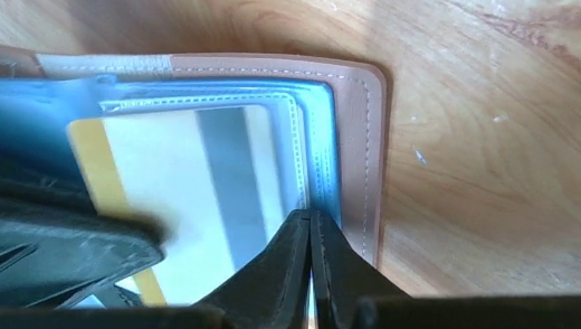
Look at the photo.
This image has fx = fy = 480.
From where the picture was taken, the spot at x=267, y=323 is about 6.6cm away.
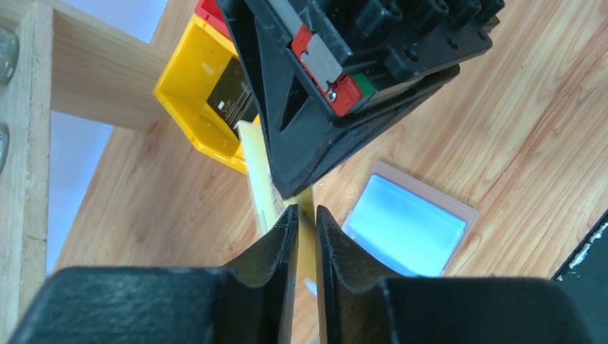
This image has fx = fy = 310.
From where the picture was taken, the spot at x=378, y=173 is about 31.1cm away.
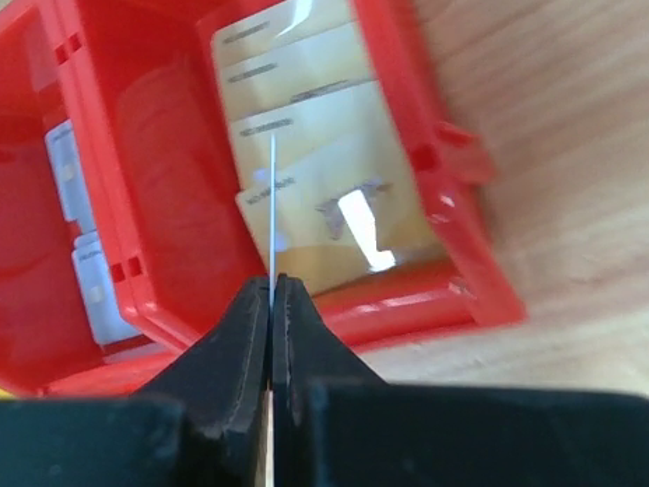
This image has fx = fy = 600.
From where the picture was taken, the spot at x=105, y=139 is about 21.4cm away.
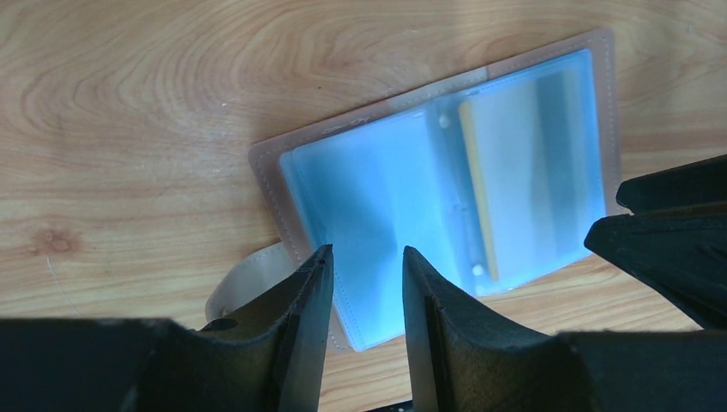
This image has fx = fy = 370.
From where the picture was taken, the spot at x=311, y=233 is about 15.7cm away.
